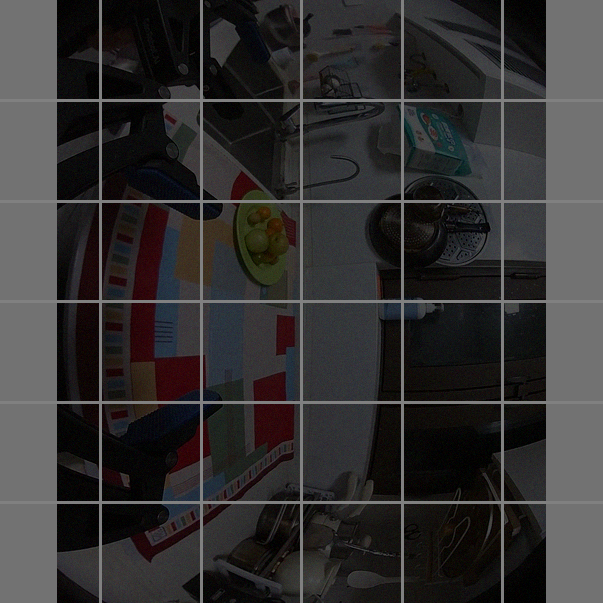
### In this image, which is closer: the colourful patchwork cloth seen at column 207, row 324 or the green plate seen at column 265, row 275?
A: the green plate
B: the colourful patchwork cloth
B

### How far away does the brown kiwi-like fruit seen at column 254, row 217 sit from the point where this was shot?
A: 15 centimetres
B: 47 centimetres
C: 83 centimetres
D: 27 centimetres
B

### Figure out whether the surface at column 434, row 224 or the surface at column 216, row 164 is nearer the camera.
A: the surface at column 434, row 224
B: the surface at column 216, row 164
B

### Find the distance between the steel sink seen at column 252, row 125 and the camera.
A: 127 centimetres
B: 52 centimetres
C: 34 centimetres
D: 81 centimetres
B

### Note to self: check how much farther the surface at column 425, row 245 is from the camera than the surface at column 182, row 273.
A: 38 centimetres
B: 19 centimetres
B

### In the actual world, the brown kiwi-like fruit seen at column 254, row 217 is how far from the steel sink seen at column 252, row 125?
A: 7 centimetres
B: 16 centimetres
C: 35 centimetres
C

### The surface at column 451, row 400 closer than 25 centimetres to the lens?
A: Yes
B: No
B

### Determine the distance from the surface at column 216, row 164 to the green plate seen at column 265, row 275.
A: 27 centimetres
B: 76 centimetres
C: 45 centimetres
A

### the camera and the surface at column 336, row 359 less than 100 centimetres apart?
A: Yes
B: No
A

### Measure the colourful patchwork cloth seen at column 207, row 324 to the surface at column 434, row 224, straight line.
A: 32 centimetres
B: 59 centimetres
B

